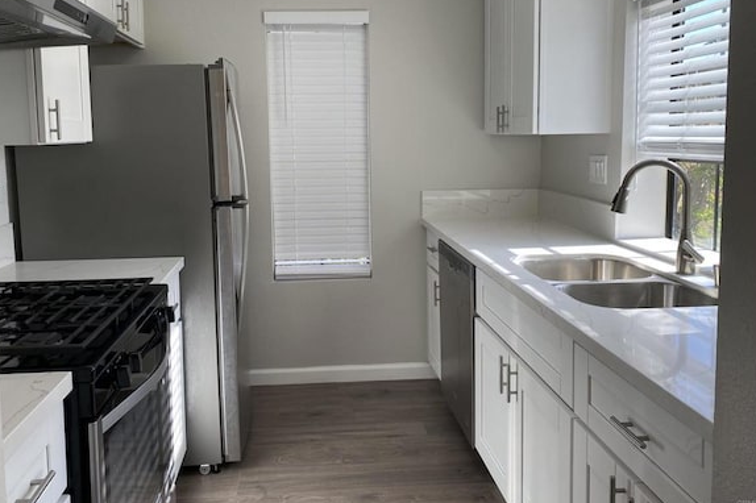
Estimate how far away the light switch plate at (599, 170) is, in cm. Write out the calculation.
Edges: (598, 154), (598, 185)
Real size ~ 13.4 cm
Apparent size = 185 - 154 = 31 px
Focal length ~ 610 px
Depth = focal length * real size / apparent size = 610 * 13.4 / 31 = 263.7 cm
